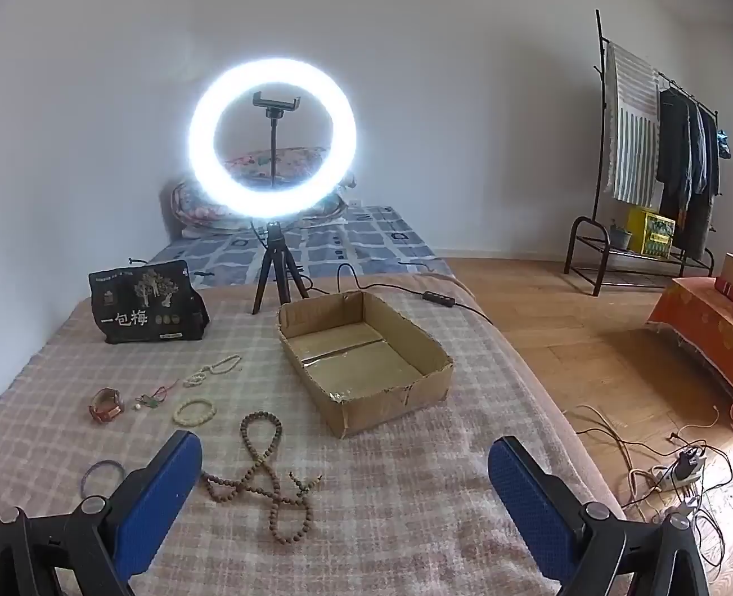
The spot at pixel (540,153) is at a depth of 1.812 metres.
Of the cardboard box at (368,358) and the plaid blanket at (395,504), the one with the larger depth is the cardboard box.
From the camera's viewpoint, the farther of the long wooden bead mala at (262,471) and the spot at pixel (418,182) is the spot at pixel (418,182).
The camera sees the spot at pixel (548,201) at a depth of 1.953 metres.
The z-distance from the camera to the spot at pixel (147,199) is 1.089 metres.
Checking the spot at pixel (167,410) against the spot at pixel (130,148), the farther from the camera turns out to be the spot at pixel (130,148).
